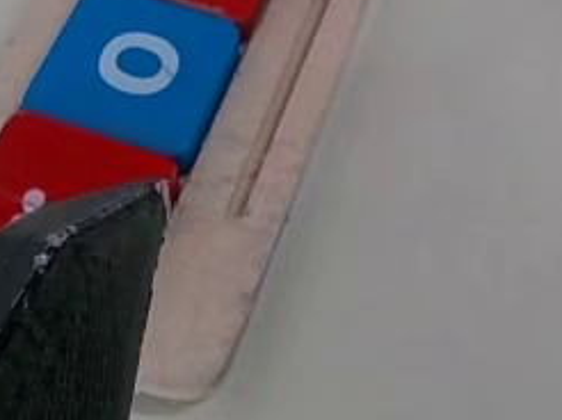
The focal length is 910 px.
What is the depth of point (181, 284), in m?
0.146
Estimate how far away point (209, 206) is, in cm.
15.3
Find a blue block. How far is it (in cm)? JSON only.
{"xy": [138, 65], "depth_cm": 16.5}
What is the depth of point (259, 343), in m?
0.147
